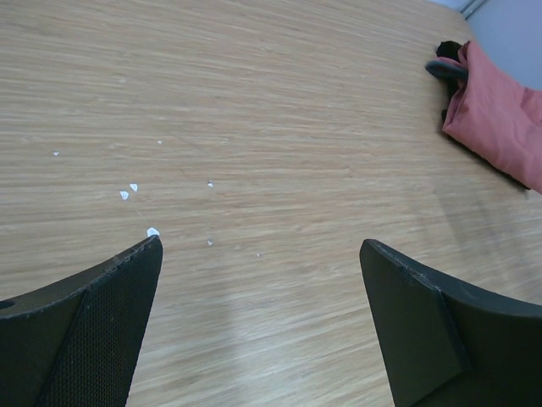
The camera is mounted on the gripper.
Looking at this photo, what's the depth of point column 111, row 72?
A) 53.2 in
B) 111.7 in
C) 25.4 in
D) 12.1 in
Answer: D)
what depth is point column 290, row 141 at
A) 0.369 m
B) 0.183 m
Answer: A)
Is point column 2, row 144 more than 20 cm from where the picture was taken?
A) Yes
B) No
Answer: A)
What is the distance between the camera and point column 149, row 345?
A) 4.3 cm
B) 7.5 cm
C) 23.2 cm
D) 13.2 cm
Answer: C)
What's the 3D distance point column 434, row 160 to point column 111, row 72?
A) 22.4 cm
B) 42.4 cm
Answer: B)
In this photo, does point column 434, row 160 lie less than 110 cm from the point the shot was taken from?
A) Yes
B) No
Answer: A)
